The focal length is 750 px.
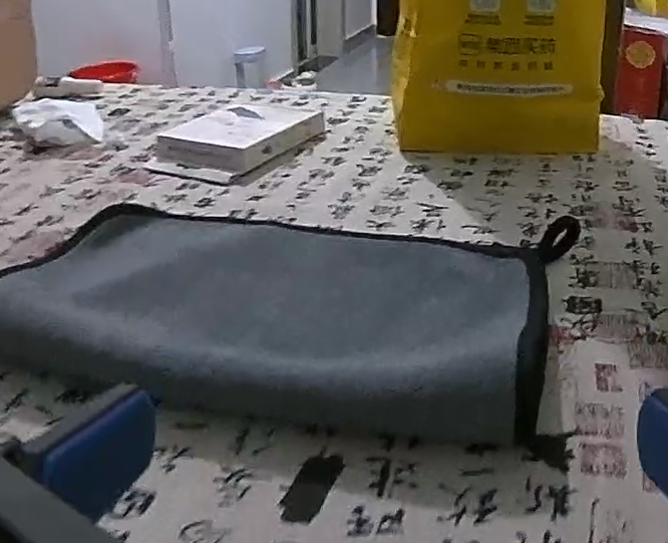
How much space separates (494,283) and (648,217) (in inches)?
7.15

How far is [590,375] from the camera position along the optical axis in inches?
13.69

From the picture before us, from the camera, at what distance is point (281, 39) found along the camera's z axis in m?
3.529

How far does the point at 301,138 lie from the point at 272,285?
29.5 cm

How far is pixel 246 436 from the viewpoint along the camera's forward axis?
0.321m

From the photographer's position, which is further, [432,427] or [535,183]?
[535,183]

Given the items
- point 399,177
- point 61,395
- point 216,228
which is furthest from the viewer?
point 399,177

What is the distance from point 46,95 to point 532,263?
67.8 centimetres

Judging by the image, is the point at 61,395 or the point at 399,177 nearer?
the point at 61,395

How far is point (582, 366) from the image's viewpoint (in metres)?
0.354

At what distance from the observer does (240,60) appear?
3038 mm

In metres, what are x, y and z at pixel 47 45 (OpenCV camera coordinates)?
(-1.340, -1.012, 3.154)

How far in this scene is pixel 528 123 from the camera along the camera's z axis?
2.002 ft

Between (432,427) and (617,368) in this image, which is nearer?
(432,427)

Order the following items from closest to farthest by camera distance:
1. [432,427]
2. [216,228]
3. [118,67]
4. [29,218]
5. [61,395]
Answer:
1. [432,427]
2. [61,395]
3. [216,228]
4. [29,218]
5. [118,67]

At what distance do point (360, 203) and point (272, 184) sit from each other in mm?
83

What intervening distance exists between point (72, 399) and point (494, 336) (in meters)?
0.203

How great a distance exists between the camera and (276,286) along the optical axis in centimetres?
40.0

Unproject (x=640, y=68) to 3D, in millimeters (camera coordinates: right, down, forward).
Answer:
(843, -556, 1883)

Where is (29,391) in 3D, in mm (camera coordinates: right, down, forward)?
(-153, 61, 349)

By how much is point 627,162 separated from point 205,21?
8.589 ft

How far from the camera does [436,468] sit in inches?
11.77

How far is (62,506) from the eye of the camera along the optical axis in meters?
0.076
